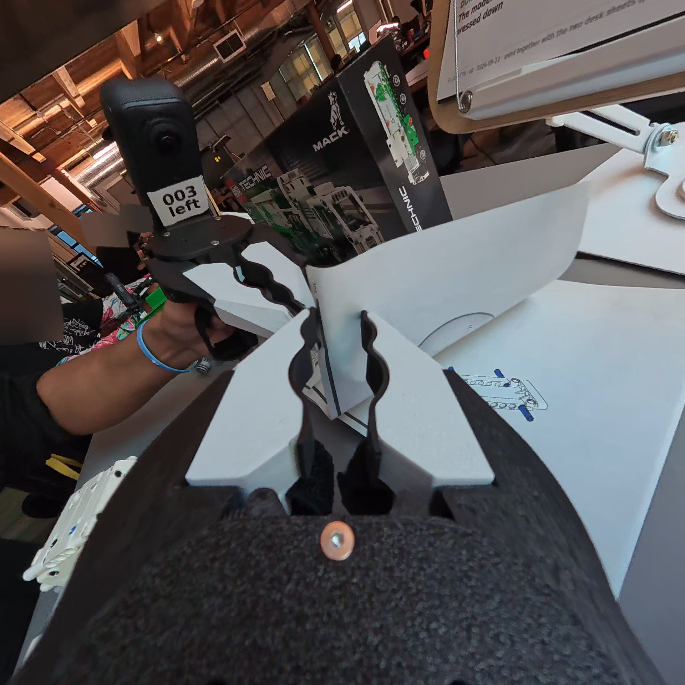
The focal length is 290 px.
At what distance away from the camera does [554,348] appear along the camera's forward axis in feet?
0.608

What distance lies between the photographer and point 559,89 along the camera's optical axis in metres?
0.141

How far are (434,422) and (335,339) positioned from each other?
0.262 ft

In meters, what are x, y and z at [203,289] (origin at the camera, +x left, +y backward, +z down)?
(0.082, -0.170, -0.031)

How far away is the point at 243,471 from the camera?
6.4 centimetres

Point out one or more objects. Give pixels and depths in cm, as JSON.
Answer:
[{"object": "black lego box", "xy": [352, 167], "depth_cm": 27.1}]

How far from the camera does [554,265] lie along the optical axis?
0.185 metres

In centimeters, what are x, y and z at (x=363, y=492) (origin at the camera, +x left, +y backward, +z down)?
(-1.4, -19.1, 10.0)

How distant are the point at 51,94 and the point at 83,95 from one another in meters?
0.419

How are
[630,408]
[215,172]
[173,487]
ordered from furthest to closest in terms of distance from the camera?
[215,172]
[630,408]
[173,487]

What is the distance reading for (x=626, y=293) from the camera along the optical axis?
0.616 ft

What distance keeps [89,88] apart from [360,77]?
734.2 cm

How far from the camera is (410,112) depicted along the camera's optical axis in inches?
10.13

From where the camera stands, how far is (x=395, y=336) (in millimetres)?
112

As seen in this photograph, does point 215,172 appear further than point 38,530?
Yes

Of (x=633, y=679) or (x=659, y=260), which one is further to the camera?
(x=659, y=260)

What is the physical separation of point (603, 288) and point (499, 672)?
240mm

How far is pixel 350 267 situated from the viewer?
0.131 meters
